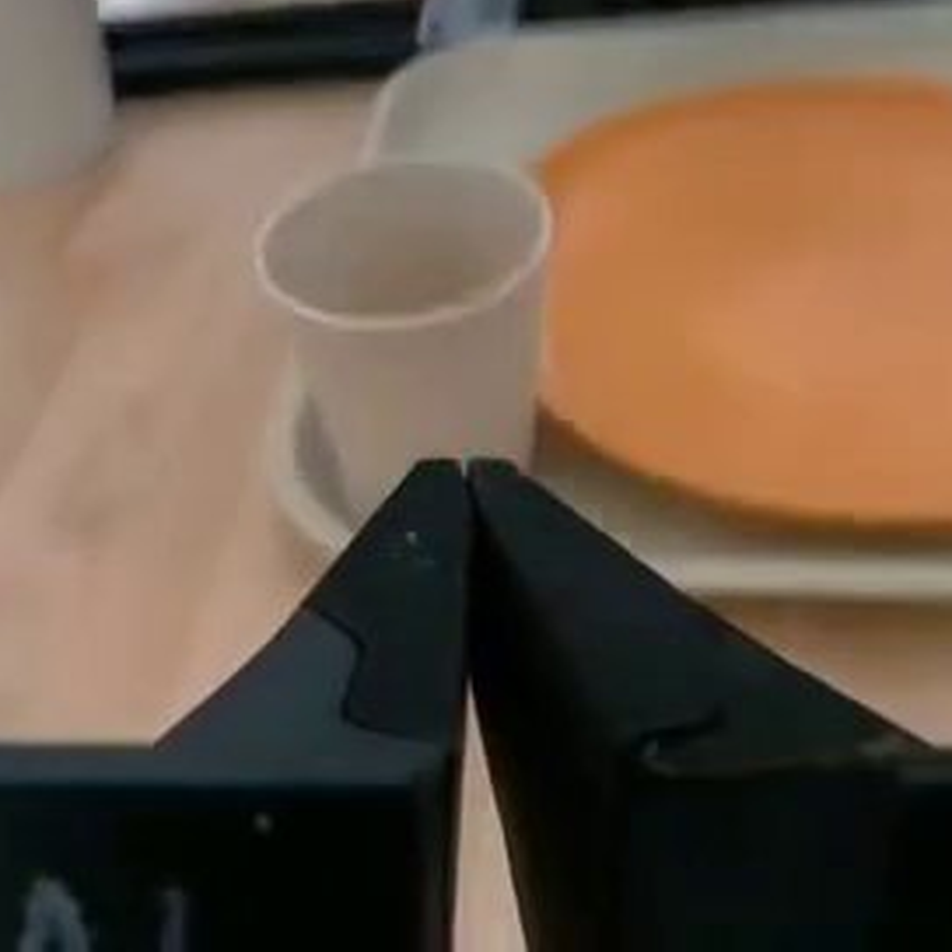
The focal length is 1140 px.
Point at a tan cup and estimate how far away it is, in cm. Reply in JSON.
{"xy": [400, 253], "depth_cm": 35.1}
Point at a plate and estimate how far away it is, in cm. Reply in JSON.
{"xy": [904, 302], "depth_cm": 40.5}
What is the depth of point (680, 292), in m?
0.43
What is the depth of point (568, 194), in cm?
45.6
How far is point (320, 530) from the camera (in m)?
0.35
